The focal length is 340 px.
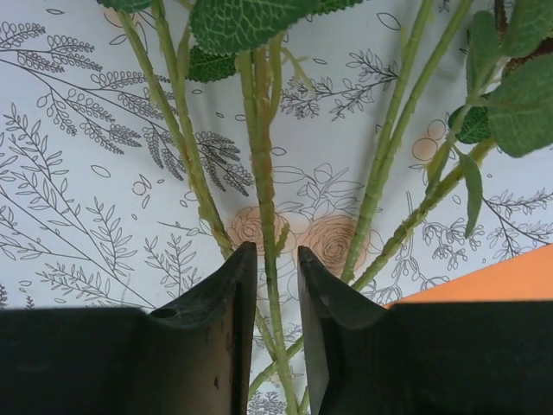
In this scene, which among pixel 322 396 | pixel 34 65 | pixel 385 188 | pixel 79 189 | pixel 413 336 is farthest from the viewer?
pixel 385 188

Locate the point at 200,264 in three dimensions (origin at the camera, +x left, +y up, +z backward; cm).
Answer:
(3.6, -2.8, -16.7)

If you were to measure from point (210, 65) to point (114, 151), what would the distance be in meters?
0.054

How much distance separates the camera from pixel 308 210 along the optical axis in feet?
0.537

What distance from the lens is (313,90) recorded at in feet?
0.464

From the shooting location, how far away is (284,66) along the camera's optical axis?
13.6cm

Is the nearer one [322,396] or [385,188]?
[322,396]

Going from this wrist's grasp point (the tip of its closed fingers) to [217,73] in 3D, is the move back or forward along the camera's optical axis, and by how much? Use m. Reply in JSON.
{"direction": "back", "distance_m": 0.022}

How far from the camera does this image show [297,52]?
0.441 ft

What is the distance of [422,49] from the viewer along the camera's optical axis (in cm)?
14.1

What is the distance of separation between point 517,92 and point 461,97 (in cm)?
5.2

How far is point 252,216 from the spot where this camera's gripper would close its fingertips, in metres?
0.022

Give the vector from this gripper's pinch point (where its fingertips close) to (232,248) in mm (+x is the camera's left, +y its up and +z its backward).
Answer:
(21, -1, -15)

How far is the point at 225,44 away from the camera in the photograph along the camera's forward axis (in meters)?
0.076

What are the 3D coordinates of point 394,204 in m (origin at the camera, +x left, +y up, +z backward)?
(-0.061, 0.002, -0.169)

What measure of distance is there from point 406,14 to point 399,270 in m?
0.125

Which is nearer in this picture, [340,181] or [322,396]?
[322,396]

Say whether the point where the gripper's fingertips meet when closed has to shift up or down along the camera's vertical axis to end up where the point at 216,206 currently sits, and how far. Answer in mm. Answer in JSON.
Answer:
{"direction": "up", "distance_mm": 20}

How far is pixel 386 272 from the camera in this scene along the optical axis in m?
0.186

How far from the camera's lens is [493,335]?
3.1 centimetres

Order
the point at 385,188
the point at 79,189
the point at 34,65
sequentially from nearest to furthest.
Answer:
1. the point at 34,65
2. the point at 79,189
3. the point at 385,188

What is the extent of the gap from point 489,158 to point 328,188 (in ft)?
0.272

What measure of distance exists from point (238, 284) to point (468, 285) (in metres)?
0.163

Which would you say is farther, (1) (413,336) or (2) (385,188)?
(2) (385,188)

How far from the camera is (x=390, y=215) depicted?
0.171 meters

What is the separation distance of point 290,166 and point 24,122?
0.355 ft

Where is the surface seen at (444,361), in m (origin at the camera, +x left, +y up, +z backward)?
(-0.015, -0.014, -0.030)
